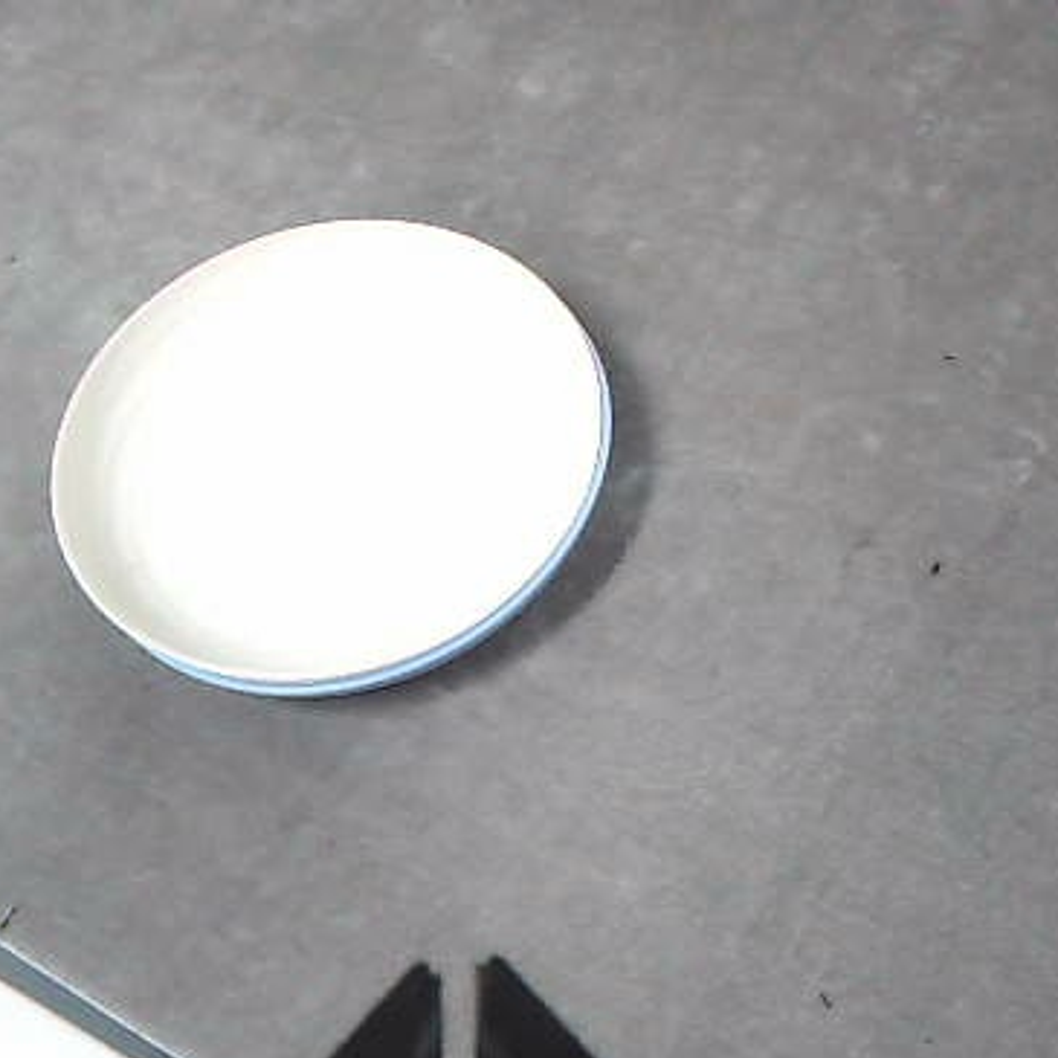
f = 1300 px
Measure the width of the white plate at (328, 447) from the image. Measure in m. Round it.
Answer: Approximately 0.20 metres.
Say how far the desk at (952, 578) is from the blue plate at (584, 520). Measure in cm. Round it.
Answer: Approximately 12 centimetres.
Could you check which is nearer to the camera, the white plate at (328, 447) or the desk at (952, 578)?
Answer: The desk.
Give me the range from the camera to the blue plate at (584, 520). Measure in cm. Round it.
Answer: Approximately 44 centimetres.
